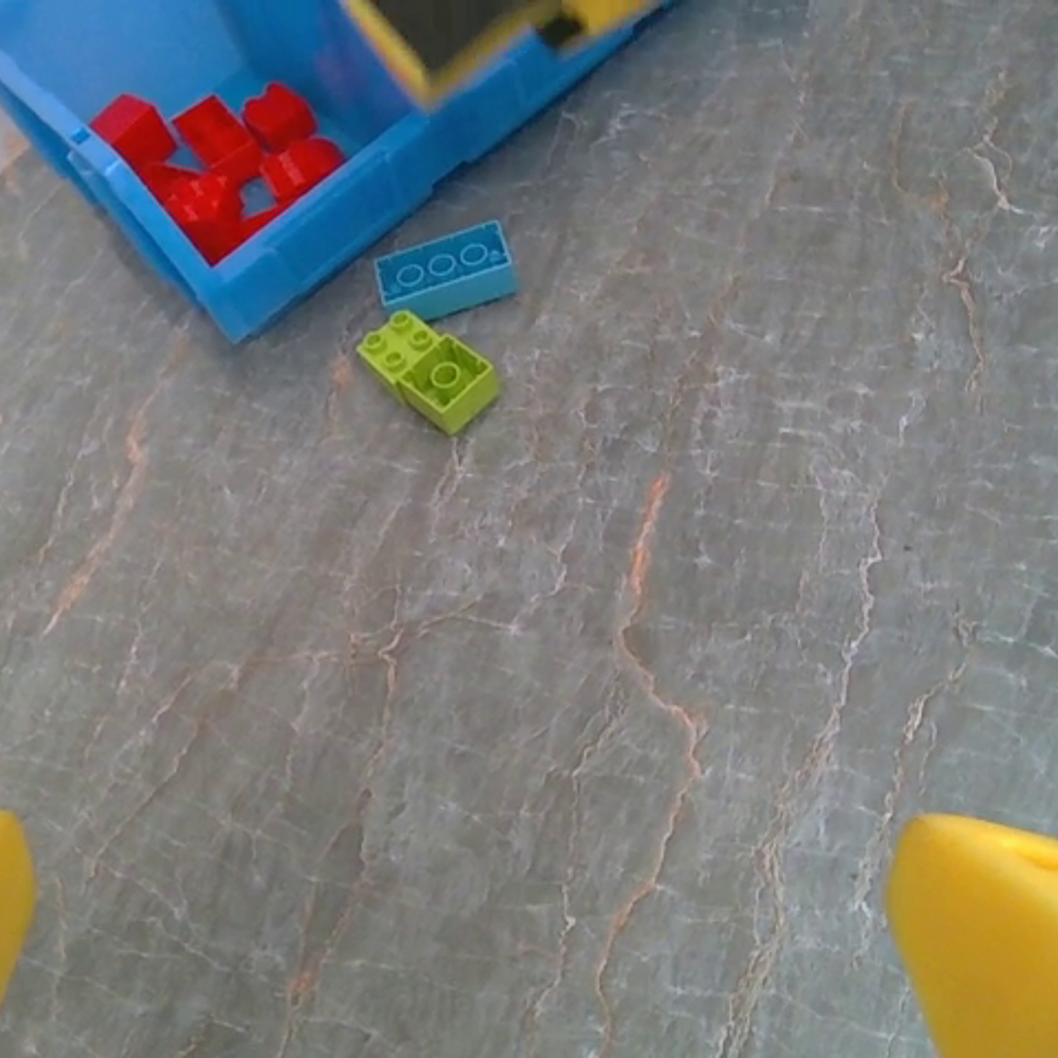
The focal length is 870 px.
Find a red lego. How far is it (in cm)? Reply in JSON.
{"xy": [276, 115], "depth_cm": 50.1}
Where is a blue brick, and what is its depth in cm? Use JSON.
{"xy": [463, 270], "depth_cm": 41.7}
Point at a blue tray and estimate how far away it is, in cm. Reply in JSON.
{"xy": [56, 60], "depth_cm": 49.7}
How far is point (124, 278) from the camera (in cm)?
50.3
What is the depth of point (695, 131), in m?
0.446
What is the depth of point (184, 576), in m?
0.395
